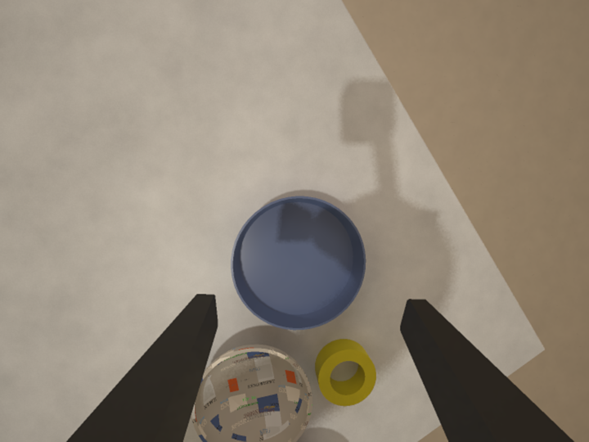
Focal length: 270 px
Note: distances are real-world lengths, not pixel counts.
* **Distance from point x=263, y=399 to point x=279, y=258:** 5.3 inches
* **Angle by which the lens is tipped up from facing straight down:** 7 deg
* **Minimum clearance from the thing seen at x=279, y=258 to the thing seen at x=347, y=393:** 1.2 inches
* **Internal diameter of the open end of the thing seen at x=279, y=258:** 4.3 inches
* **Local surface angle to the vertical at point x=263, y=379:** 90 deg
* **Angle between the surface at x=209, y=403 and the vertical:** 45 deg
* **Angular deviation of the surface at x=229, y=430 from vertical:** 44 deg
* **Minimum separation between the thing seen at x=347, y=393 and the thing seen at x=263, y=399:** 0.4 inches
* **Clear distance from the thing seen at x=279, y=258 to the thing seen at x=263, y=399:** 0.7 inches
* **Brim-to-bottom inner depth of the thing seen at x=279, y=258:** 0.7 inches
